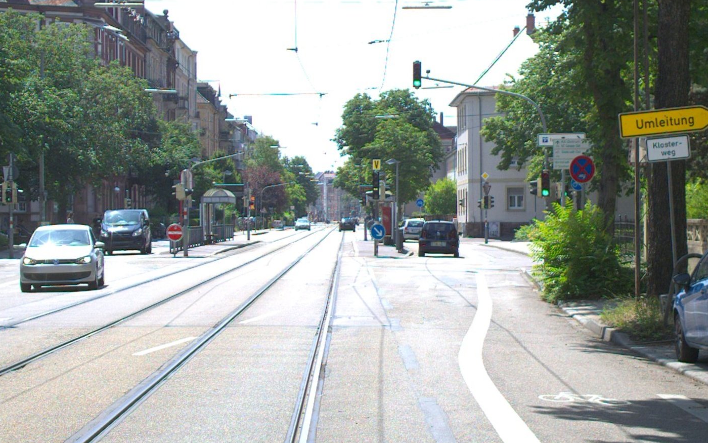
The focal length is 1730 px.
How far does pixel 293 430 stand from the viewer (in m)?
12.1

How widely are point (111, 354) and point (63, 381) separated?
10.2ft

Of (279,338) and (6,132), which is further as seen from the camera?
(6,132)

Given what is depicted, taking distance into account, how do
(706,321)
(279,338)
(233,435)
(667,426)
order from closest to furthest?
(233,435) < (667,426) < (706,321) < (279,338)

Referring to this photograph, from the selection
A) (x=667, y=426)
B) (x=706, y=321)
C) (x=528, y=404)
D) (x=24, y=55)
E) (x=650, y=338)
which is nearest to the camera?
(x=667, y=426)

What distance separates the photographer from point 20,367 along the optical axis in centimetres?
1734

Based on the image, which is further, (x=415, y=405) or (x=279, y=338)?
(x=279, y=338)

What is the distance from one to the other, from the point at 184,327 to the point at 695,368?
768 centimetres

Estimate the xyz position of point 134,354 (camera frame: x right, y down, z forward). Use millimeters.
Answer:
(-2370, 1424, 18674)

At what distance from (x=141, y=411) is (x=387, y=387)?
8.93 feet

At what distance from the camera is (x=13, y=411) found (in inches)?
520

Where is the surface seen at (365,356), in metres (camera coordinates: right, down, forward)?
(0.12, 1.44, 18.64)

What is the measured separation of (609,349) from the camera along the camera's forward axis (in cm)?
2108

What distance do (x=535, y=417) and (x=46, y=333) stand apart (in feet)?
34.4

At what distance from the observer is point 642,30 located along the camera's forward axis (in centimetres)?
3199

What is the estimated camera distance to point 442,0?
58.4m

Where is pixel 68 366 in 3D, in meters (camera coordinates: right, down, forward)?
(-2.85, 1.44, 17.27)

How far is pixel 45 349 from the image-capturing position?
19.6 meters

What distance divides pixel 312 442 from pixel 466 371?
18.8 ft

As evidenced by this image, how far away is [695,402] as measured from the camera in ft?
49.9

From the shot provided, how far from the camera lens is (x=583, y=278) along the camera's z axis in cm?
3371

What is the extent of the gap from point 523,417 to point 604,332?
11.5 metres

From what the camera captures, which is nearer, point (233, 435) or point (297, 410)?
point (233, 435)
